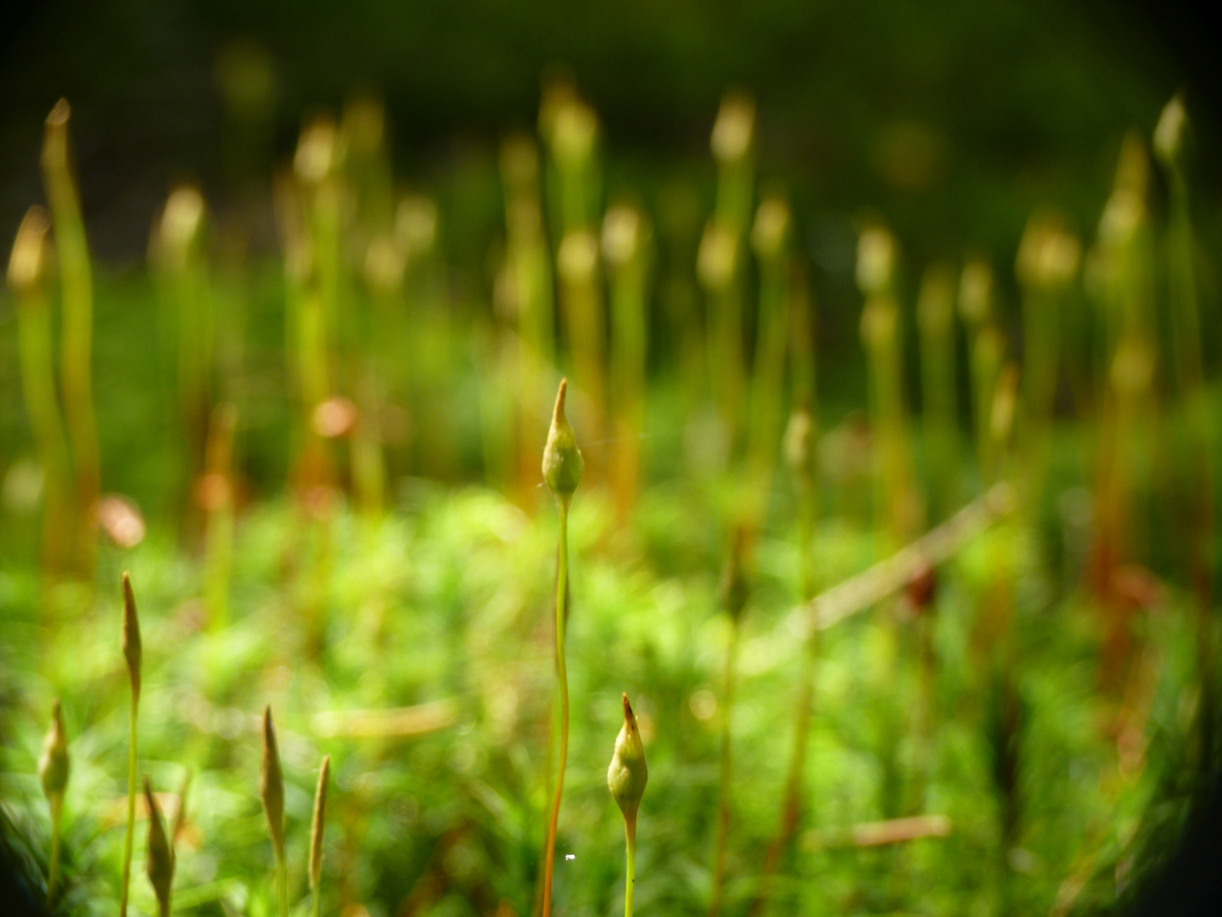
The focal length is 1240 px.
What's the distance to the pale green seed pod located at <272, 784> from the camera position, in metres? No need to be exact. Number only. -> 0.06
What's the depth to the green stalk located at <1189, 403>, in metres? No need to be exact. Number only. -> 0.10
What is the depth value of point <404, 738>, in metres? No need to be exact. Number only. -> 0.10
Is the camera more than 0.2 m away from point <940, 750>? -> no
I want to know how far point <166, 762> is from the camera. Report lengths in metres. No need to be exact. Number only. -> 0.10
What's the 3D distance the green stalk located at <1189, 403> to the pale green seed pod located at <272, 784>, in metres? No need to be exact. Number only. -> 0.07
